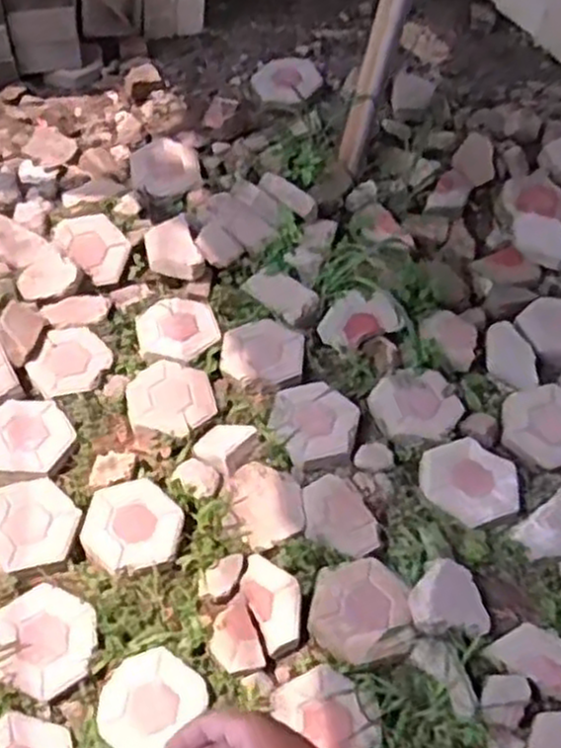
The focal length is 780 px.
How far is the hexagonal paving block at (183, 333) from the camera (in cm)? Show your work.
Edge pixels: (135, 329), (220, 329)
Actual span ≈ 20.9 cm
Span in the image = 220 - 135 = 85 px
Depth = focal length · actual span / span in the image = 780 · 20.9 / 85 = 191.8 cm
